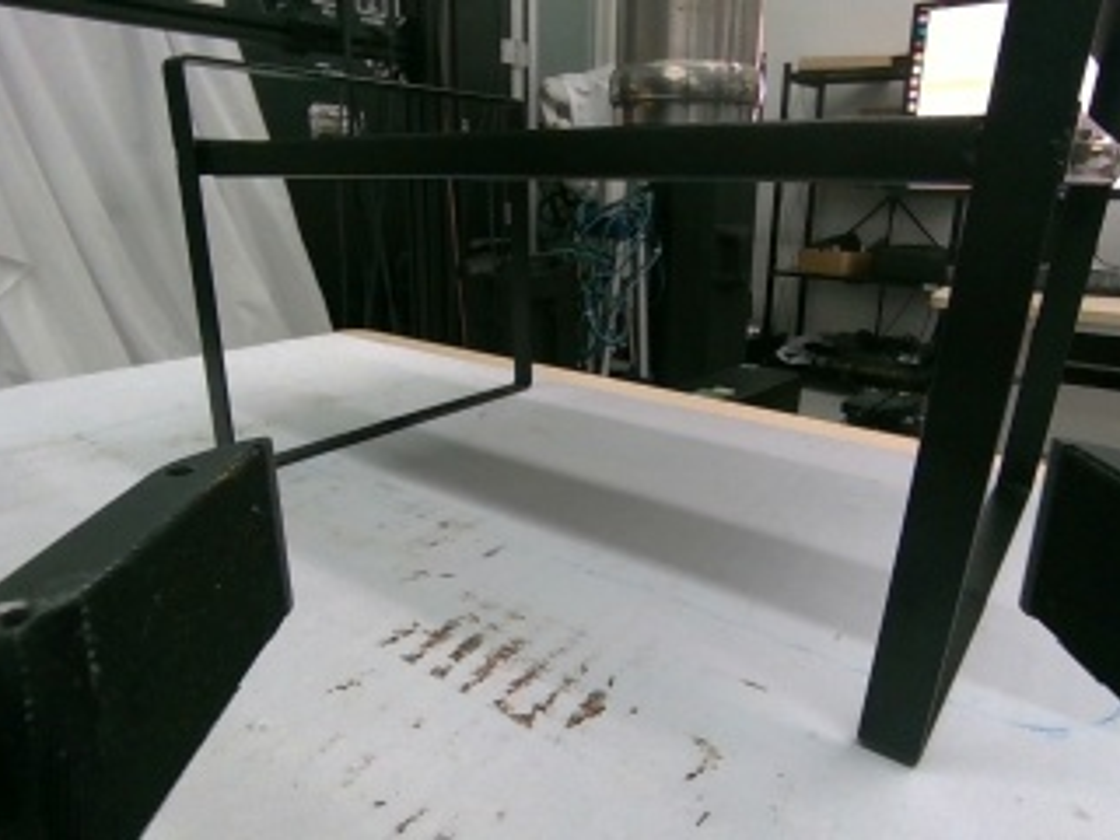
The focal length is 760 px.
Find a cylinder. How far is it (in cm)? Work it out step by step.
Position in the image: (691, 78)
Opposite edges: (617, 63), (757, 63)
Size in the image = 757 - 617 = 140 px
True size ≈ 3.7 cm
Distance = focal length · true size / size in the image = 760 · 3.7 / 140 = 20.1 cm
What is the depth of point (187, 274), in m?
1.809
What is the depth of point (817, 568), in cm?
28.0
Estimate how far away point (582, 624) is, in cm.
24.3
